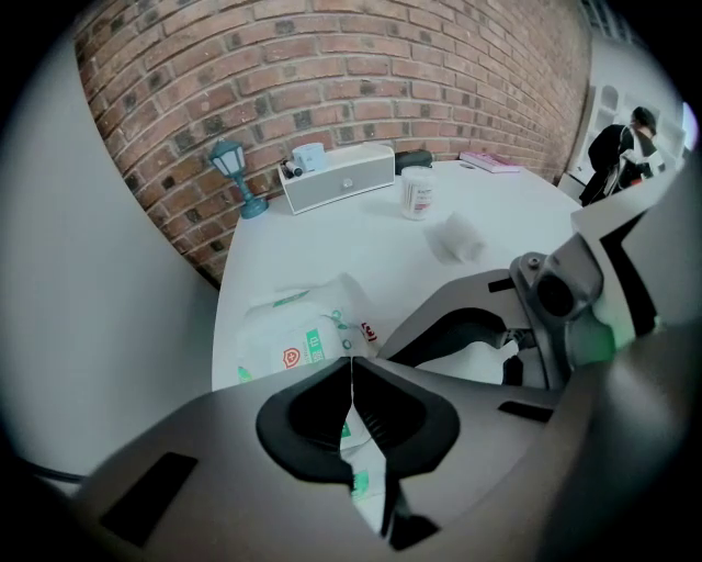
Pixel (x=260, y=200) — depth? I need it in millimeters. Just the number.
357

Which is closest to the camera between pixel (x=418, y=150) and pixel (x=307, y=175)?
pixel (x=307, y=175)

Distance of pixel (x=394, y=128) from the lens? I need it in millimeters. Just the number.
368

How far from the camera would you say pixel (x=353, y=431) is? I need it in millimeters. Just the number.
112

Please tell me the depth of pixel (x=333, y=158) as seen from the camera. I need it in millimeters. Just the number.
314

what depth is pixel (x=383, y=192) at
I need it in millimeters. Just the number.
335

